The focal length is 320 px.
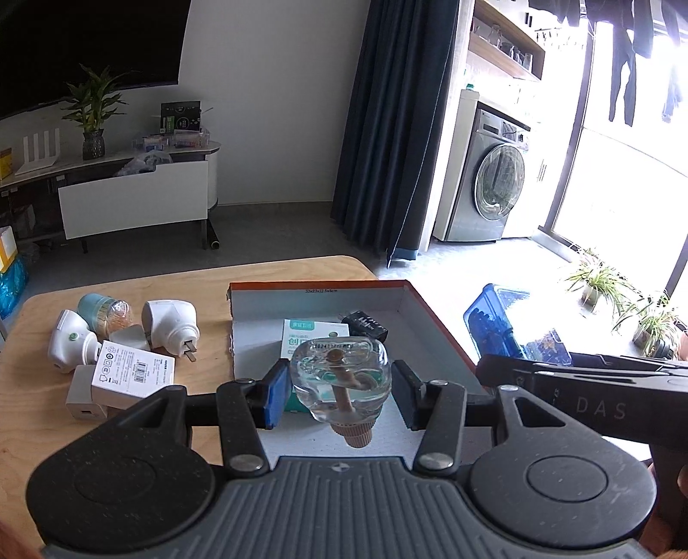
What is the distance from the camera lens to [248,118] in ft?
4.29

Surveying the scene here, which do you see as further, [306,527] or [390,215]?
[390,215]

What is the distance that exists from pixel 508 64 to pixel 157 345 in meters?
2.59

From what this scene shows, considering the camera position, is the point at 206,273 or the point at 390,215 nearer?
the point at 206,273

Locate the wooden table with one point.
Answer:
(38, 430)

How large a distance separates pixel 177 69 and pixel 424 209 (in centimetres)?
125.3

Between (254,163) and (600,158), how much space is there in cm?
237.0

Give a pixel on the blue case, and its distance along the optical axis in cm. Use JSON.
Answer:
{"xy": [511, 326], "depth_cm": 15.4}

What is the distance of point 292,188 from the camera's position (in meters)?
1.64

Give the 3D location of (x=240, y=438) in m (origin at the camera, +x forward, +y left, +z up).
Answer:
(0.069, 0.025, -0.034)

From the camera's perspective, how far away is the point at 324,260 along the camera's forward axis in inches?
20.64

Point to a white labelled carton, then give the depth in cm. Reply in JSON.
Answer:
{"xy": [133, 374], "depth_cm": 22.2}

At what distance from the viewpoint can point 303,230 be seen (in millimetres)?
1559

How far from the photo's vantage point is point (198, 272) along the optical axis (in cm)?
43.5

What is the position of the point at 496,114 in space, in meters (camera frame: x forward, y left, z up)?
(1.361, -0.815, 0.953)

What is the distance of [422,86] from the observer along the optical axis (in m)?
1.00

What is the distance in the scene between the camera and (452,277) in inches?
55.16

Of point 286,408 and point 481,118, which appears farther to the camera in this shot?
point 481,118

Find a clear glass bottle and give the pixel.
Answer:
[339, 379]

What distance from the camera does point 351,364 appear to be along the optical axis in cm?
12.9

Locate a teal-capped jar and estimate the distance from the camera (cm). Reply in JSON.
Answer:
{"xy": [102, 308], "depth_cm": 27.1}

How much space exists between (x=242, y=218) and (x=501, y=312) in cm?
158.1

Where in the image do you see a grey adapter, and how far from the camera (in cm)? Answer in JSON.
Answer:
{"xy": [84, 402], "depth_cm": 19.4}
